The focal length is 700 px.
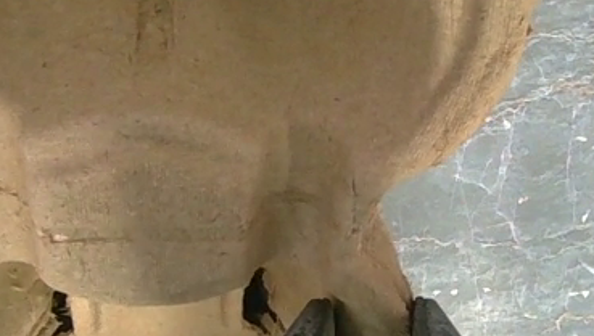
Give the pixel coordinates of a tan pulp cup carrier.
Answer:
(153, 44)

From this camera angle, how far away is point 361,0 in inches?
4.71

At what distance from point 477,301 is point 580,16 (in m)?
0.115

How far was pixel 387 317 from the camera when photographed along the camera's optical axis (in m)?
0.132

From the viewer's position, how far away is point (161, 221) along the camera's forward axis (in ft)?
0.399

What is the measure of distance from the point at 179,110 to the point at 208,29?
19 mm

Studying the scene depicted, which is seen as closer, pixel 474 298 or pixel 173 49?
pixel 173 49

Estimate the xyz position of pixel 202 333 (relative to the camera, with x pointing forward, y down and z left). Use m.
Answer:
(0.152, 0.036, 0.020)

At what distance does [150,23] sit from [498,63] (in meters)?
0.060

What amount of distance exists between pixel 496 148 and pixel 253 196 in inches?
4.86

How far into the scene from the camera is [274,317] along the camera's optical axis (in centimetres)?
15.4

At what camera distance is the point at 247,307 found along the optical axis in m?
0.155

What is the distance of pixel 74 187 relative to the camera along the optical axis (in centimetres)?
11.8

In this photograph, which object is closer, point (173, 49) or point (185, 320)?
point (173, 49)

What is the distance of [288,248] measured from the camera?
0.131m

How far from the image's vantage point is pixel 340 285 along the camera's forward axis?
131 mm

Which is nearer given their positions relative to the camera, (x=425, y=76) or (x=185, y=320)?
(x=425, y=76)

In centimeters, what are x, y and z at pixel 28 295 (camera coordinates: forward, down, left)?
(14.6, 2.6, 5.4)
